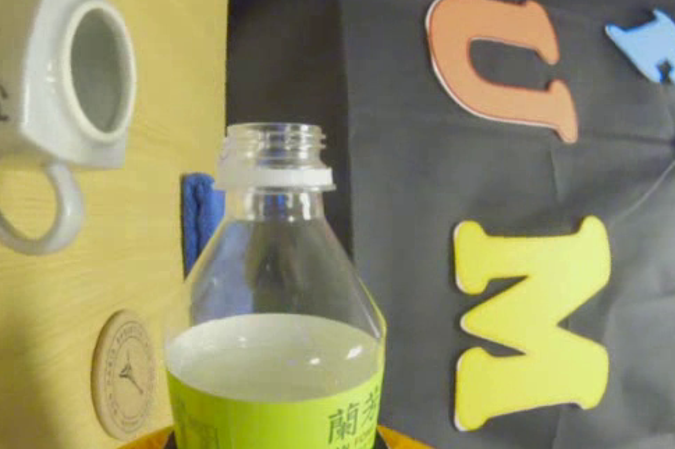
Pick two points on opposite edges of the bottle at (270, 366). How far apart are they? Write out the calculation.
Actual size ~ 5.2 cm
Edge pixels: (167, 366), (382, 366)
Size in pixels = 382 - 167 = 215 px
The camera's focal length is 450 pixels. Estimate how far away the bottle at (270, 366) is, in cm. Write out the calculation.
Depth = focal length * actual size / size in pixels = 450 * 5.2 / 215 = 10.9 cm
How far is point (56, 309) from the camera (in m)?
0.222
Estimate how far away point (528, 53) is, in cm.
75.0
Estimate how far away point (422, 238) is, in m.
0.675
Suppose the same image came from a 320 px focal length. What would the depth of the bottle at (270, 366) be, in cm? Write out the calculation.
Depth = focal length * actual size / size in pixels = 320 * 5.2 / 215 = 7.7 cm
